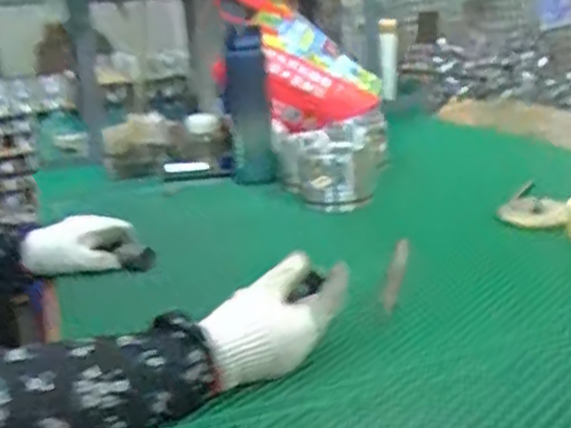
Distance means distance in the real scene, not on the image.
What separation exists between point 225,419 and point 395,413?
0.134 m

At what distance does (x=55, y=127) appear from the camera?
67.48 inches

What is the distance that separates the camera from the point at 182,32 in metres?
1.852

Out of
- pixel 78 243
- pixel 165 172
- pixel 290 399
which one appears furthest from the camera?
pixel 165 172

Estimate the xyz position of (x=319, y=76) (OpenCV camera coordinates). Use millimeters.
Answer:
(65, -260, 1380)

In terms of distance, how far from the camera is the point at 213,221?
1215 mm

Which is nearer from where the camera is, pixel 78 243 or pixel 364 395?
pixel 364 395

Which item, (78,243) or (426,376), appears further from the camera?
(78,243)

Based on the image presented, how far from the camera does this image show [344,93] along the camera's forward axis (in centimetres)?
143.3

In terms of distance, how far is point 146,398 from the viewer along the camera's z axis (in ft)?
1.796

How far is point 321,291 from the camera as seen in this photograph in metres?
0.641

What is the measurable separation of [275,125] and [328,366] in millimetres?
682

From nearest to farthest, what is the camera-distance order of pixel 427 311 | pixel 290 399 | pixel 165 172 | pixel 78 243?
1. pixel 290 399
2. pixel 427 311
3. pixel 78 243
4. pixel 165 172

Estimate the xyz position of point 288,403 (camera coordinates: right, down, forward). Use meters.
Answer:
(0.003, 0.153, 0.590)

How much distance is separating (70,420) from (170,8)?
4.297 feet

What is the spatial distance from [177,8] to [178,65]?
13.52 inches

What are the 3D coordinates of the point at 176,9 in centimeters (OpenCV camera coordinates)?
(-25.5, -47.7, 170.0)

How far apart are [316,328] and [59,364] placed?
0.693 ft

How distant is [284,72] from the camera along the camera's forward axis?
1.308 metres

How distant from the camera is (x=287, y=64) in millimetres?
1307

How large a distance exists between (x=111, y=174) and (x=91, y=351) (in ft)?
2.621

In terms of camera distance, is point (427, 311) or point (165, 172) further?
point (165, 172)

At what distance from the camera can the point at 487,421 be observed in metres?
0.557
